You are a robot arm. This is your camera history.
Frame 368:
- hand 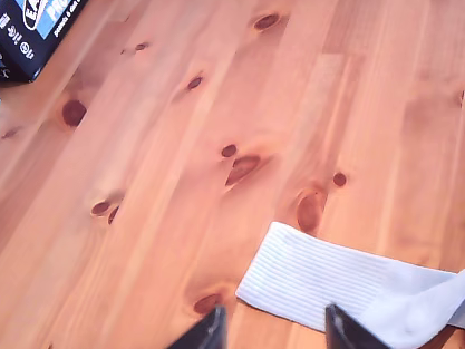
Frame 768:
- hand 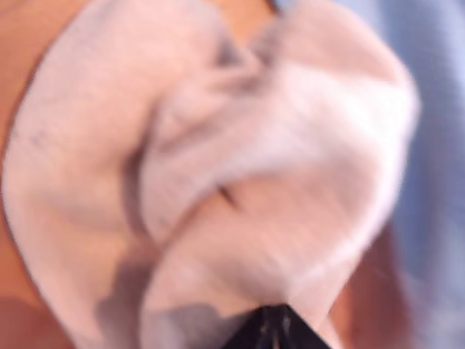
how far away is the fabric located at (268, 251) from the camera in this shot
0.125 meters.
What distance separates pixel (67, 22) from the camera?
0.141 meters.
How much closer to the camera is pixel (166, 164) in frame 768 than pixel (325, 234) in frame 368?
0.259 meters.
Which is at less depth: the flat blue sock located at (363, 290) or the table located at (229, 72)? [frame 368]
The flat blue sock.
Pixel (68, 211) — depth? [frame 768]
0.134 meters.
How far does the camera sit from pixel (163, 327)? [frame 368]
0.382 meters.
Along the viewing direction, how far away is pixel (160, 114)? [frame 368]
0.521 meters.
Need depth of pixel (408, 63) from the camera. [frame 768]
0.171 meters.
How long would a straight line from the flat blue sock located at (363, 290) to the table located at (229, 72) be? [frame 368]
0.277 meters.
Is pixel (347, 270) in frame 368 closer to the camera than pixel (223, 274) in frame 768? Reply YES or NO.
NO.
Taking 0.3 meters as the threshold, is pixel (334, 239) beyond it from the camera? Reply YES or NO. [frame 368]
YES.
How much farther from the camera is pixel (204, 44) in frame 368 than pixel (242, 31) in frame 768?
0.410 meters.
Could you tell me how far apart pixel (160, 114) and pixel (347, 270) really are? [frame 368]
0.257 meters.
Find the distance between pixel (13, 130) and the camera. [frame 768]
0.133 meters.
